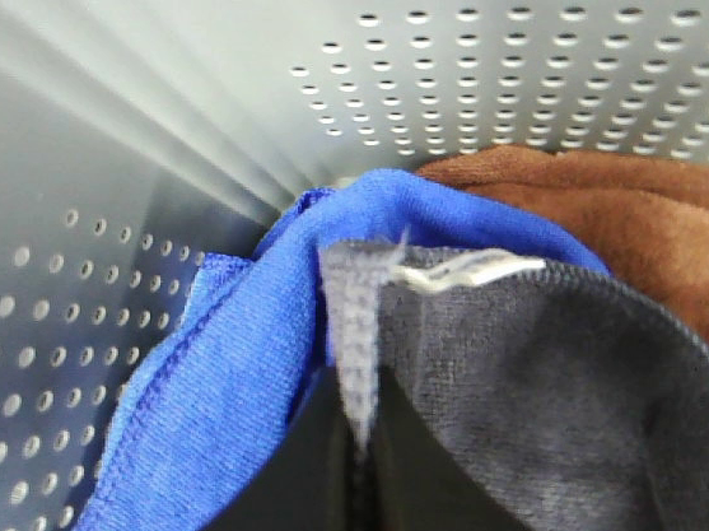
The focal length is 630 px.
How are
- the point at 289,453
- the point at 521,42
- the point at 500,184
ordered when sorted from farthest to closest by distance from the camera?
the point at 500,184 > the point at 521,42 > the point at 289,453

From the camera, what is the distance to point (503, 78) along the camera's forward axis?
14.5 centimetres

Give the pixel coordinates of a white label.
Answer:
[469, 271]

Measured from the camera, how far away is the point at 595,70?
13.6 centimetres

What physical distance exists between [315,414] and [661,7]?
93 millimetres

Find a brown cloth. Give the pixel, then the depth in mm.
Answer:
[634,213], 171 mm

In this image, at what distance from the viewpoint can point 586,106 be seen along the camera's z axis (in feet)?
0.50

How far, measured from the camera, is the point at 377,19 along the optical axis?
125 millimetres

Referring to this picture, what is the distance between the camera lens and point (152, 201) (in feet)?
0.53

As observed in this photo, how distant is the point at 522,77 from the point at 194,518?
0.12 metres

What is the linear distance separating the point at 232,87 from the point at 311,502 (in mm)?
110

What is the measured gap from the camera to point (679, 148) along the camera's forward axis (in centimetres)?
16.7

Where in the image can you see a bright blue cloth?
[228,391]

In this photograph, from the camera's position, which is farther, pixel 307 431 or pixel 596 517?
pixel 596 517

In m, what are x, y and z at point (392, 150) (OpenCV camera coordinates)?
(0.012, -0.035, 0.190)

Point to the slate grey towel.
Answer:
(558, 391)

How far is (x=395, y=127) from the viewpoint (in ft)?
0.58

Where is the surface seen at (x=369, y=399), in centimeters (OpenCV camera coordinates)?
(0.2, 2.1, 9.8)

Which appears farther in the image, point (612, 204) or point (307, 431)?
point (612, 204)

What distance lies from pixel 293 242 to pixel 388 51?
0.05 m

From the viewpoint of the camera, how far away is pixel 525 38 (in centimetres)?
12.8
